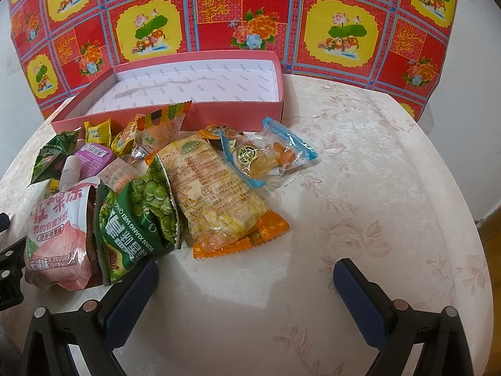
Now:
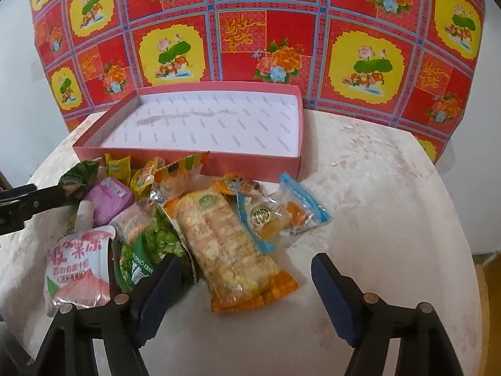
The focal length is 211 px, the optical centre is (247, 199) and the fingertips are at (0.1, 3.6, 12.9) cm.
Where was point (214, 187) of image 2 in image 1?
[197, 134]
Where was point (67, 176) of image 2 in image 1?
[46, 148]
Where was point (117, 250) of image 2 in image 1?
[101, 197]
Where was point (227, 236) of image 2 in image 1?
[210, 176]
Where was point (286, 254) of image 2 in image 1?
[276, 194]
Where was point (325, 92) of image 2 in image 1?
[301, 57]
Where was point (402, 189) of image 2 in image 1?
[386, 138]
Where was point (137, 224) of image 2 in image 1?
[123, 175]
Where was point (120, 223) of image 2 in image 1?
[101, 177]
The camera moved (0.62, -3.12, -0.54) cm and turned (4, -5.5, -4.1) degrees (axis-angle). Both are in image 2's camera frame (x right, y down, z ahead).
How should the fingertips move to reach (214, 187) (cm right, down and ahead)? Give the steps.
Same point in image 1: (197, 134)
Lens distortion: small
Corrected for the turn = (197, 134) rotated by (-4, 5.5, 4.1) degrees = (223, 148)
Disparity in y = 148 - 187 = -39 px
Pixels from centre = 148 - 199 = -51 px
Depth = (focal length * move down - pixels from centre * move ahead) / disparity = (211 * (-3.12) - (-51) * (-0.54)) / (-39) = (-658.32 - 27.54) / (-39) = -685.86 / (-39) = 17.6 cm
Right of the camera = (x - centre x) * depth / focal length = (214 - 247) * 17.6 / 211 = -2.8 cm
Down from the camera = (y - centre y) * depth / focal length = (187 - 199) * 17.6 / 211 = -1.0 cm
Offset = (right, down, depth) - fingertips = (-2.8, -1.0, 17.6) - (0.1, 3.6, 12.9) = (-2.9, -4.6, 4.7) cm
Would closing now pinch that exact spot? no
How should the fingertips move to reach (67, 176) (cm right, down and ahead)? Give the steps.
Same point in image 1: (46, 148)
Lens distortion: too large to triangulate
Depth by eye ~ 16.7 cm
Right of the camera ~ -19.6 cm
Down from the camera ~ -2.5 cm
Offset = (right, down, depth) - fingertips = (-19.6, -2.5, 16.7) - (0.1, 3.6, 12.9) = (-19.7, -6.1, 3.8) cm
Would closing now pinch that exact spot? no
